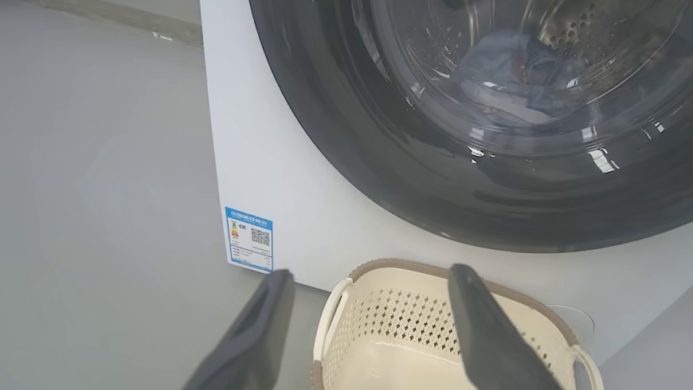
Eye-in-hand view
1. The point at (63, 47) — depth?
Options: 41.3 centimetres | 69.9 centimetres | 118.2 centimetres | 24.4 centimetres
118.2 centimetres
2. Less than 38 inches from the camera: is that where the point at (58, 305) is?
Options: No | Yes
Yes
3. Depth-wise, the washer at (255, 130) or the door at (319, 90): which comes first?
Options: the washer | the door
the door
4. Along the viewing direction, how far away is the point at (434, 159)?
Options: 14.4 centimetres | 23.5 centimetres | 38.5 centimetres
38.5 centimetres
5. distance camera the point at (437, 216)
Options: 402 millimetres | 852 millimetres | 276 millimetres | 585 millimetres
402 millimetres
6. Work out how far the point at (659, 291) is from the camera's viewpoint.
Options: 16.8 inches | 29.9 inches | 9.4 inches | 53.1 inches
16.8 inches
